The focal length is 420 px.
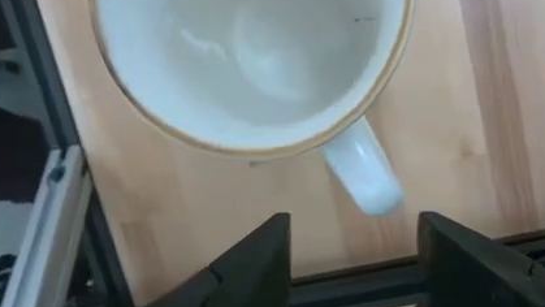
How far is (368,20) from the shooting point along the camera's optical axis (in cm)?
22.6

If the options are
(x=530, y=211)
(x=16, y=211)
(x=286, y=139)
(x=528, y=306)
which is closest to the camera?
(x=528, y=306)

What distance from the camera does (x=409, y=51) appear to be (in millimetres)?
224

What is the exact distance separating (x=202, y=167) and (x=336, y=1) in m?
0.123

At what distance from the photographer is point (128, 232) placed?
0.276m

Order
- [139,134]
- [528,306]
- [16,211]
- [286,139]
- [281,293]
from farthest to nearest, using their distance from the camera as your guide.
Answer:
1. [16,211]
2. [139,134]
3. [286,139]
4. [281,293]
5. [528,306]

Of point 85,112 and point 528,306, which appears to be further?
point 85,112

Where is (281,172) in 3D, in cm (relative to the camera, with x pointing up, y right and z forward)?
(-1.1, 0.6, 24.9)

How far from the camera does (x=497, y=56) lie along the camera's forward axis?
215 mm

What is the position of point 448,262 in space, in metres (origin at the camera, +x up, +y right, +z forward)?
(-0.023, 0.036, 0.084)

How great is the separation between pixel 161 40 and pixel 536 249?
0.702ft

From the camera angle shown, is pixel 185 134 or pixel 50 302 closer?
pixel 185 134

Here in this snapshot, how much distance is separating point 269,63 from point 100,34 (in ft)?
0.405

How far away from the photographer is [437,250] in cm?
8.9

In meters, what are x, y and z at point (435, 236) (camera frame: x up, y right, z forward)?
(-0.018, 0.036, 0.091)

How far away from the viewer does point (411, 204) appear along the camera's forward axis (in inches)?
9.32

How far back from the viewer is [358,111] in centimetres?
11.8

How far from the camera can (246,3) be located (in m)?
0.236

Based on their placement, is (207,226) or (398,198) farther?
(207,226)

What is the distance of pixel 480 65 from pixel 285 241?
179 mm

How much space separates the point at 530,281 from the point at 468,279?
1.3 centimetres

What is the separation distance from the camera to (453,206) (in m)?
0.232

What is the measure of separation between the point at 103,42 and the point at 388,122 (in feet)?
0.510
